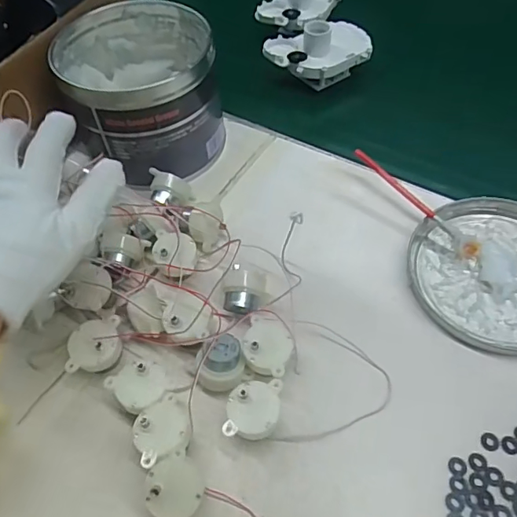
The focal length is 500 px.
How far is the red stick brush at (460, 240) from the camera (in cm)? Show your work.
Edge pixels: (355, 155), (479, 253)
Real size across the view ≈ 12.6 cm
Apparent size = √((479 − 355)² + (253 − 155)²) = 158 px
Depth = focal length × real size ÷ apparent size = 500 × 12.6 ÷ 158 = 39.9 cm
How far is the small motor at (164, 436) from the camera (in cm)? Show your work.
Edge pixels: (174, 395), (144, 468)
Real size across the view ≈ 4.8 cm
Apparent size = √((174 − 144)² + (468 − 395)²) = 79 px
Depth = focal length × real size ÷ apparent size = 500 × 4.8 ÷ 79 = 30.4 cm
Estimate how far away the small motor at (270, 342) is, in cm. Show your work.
Edge pixels: (267, 318), (267, 375)
Real size across the view ≈ 3.8 cm
Apparent size = 375 − 318 = 57 px
Depth = focal length × real size ÷ apparent size = 500 × 3.8 ÷ 57 = 33.3 cm
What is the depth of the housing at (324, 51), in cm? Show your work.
Edge pixels: (276, 65), (363, 29)
Real size across the view ≈ 9.7 cm
Apparent size = √((363 − 276)² + (65 − 29)²) = 94 px
Depth = focal length × real size ÷ apparent size = 500 × 9.7 ÷ 94 = 51.6 cm
